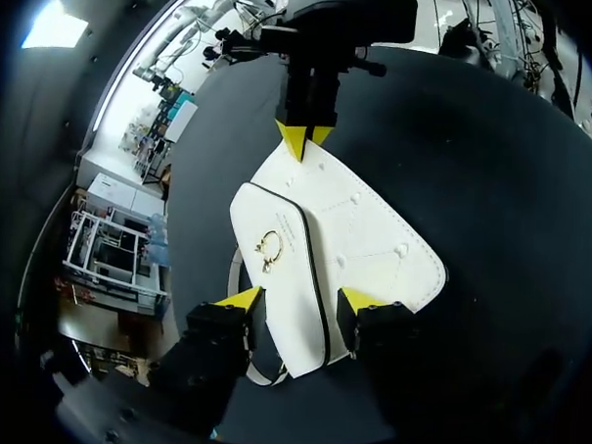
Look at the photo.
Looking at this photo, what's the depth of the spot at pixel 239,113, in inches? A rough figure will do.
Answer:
Approx. 19 in.
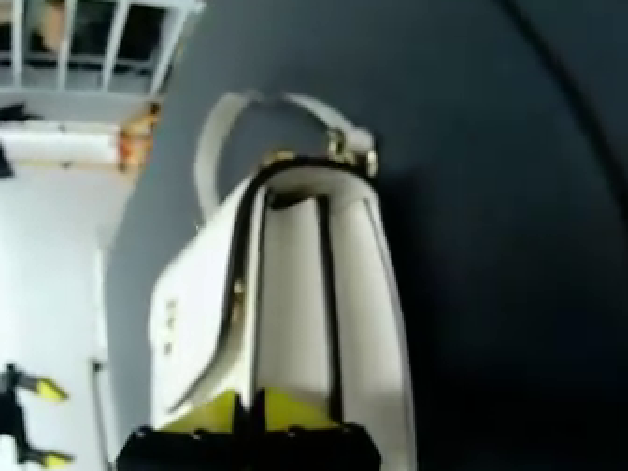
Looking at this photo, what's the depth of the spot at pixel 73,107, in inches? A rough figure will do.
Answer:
Approx. 119 in.
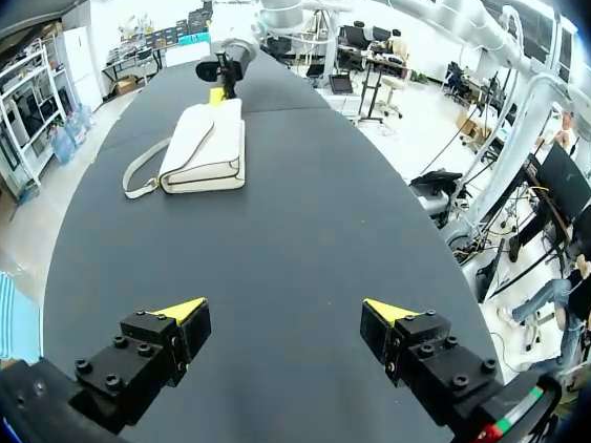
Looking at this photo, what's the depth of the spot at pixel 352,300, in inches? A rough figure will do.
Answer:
Approx. 10 in.
